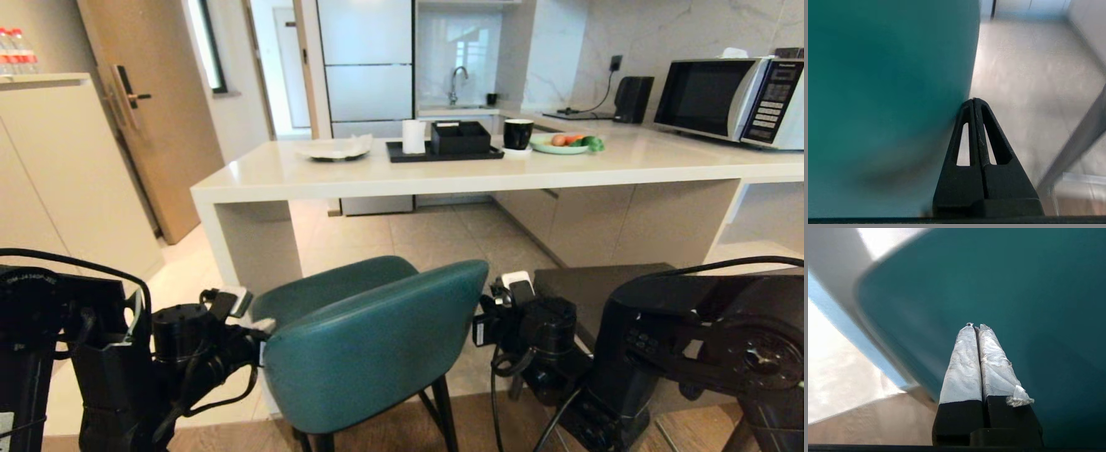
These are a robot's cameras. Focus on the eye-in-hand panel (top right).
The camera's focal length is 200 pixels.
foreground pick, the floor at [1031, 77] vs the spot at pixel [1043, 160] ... the spot at pixel [1043, 160]
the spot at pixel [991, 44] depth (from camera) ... 1.66 metres
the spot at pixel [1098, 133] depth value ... 0.45 metres
